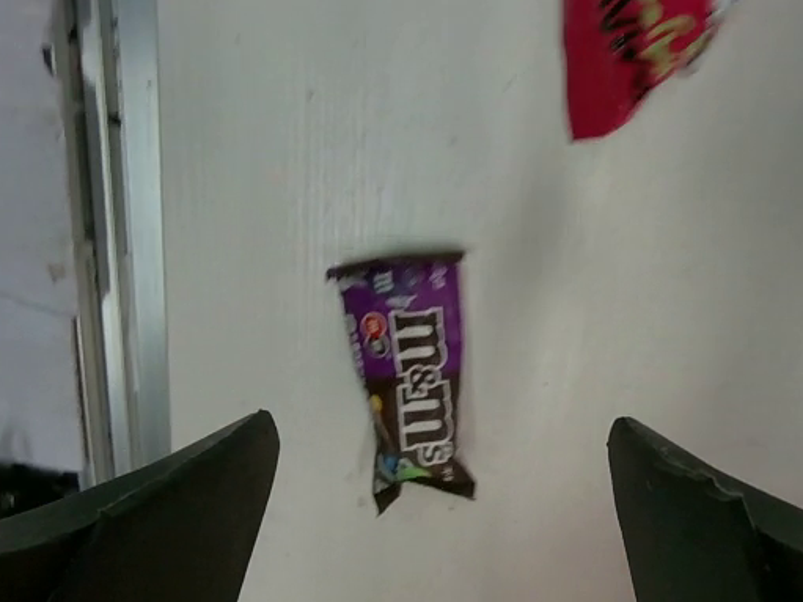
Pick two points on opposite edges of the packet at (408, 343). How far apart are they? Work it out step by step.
Physical size ≈ 10.7 cm
Edges: (393, 257), (433, 486)
Size in the image = sqrt((433 - 393)^2 + (486 - 257)^2) = 232 px
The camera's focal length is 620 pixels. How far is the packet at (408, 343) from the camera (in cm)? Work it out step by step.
Depth = focal length * physical size / size in the image = 620 * 10.7 / 232 = 28.6 cm
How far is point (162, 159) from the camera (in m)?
0.283
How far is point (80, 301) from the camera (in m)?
0.307
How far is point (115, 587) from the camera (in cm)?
8.2
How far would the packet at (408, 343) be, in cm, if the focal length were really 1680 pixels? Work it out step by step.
Depth = focal length * physical size / size in the image = 1680 * 10.7 / 232 = 77.5 cm
